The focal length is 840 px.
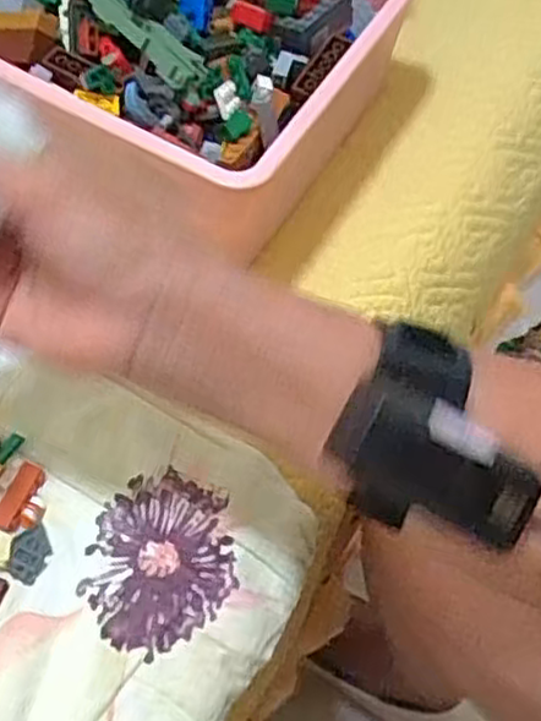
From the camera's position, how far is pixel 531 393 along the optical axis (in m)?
0.330

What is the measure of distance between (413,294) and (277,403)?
0.688 ft

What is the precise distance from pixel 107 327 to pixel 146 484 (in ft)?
0.387

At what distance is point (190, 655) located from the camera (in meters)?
0.377

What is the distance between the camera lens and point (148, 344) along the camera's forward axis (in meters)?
0.312

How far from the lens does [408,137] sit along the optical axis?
1.817 ft

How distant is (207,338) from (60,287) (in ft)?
0.190

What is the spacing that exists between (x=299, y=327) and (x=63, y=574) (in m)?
0.163

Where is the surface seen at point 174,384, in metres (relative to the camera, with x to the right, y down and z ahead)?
(-0.037, 0.009, 0.322)

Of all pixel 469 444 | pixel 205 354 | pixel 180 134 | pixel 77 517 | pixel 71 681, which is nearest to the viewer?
pixel 469 444

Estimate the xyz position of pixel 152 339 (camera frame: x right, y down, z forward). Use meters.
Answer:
(-0.044, -0.008, 0.311)

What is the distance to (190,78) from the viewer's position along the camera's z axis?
43.3 cm

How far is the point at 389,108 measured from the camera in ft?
1.898

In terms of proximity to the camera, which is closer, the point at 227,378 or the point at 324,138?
the point at 227,378

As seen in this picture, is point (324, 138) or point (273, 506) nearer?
point (273, 506)

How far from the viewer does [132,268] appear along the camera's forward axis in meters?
0.299

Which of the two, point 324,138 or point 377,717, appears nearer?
point 324,138

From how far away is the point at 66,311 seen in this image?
312 mm

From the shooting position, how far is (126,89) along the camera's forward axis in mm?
427

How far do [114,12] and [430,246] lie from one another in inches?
9.00

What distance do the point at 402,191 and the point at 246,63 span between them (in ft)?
0.444

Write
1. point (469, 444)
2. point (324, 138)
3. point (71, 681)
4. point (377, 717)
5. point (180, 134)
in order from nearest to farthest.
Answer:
point (469, 444)
point (71, 681)
point (180, 134)
point (324, 138)
point (377, 717)

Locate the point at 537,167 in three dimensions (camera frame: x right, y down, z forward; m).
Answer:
(0.186, -0.135, 0.594)
